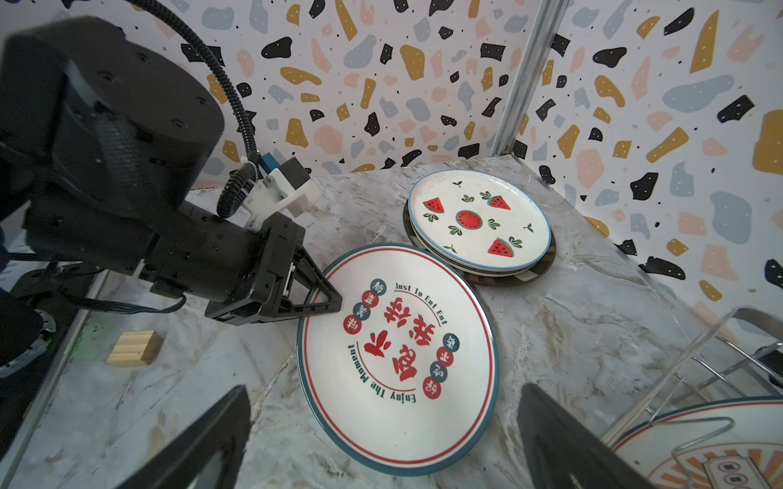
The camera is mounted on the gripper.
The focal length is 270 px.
Question: From the tips of the fingers, how far is it to the watermelon plate @ x=478, y=220?
A) 0.24 m
B) 0.35 m
Answer: B) 0.35 m

